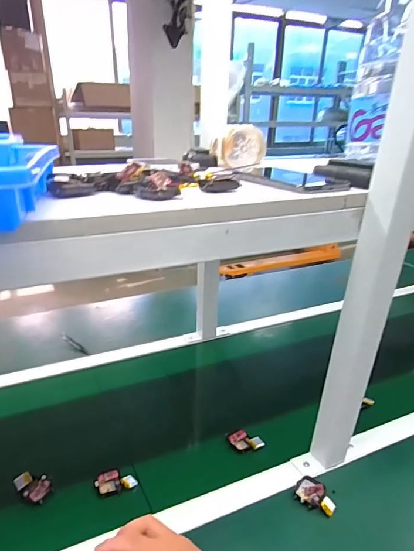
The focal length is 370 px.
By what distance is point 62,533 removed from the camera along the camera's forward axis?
0.452m

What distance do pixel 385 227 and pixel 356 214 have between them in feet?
0.123

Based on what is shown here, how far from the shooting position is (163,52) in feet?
7.558

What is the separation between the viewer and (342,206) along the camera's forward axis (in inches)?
17.36

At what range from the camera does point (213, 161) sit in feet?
2.229

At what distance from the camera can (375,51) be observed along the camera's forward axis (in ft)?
1.681

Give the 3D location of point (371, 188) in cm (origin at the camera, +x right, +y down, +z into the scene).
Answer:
(18.3, -9.4, 44.6)

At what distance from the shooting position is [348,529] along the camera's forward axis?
462 millimetres

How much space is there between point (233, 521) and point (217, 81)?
2.472 feet

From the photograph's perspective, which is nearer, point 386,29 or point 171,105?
point 386,29

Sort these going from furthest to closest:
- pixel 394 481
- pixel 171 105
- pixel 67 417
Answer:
pixel 171 105
pixel 67 417
pixel 394 481

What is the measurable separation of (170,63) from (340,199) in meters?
2.209

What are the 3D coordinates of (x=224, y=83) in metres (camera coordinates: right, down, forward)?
(0.029, -0.349, 0.745)

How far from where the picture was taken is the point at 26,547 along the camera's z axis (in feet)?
1.423

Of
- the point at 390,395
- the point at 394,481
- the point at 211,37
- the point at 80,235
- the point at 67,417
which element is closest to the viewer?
the point at 80,235

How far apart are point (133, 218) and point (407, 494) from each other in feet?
1.714

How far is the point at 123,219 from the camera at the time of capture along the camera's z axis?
0.345 metres

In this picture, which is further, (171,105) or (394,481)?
(171,105)

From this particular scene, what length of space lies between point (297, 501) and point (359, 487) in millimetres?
93

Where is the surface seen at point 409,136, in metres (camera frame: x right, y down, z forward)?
(0.198, -0.133, 0.400)

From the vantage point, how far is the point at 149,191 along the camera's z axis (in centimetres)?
37.8

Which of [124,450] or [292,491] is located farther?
[124,450]

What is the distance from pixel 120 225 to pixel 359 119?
363 millimetres
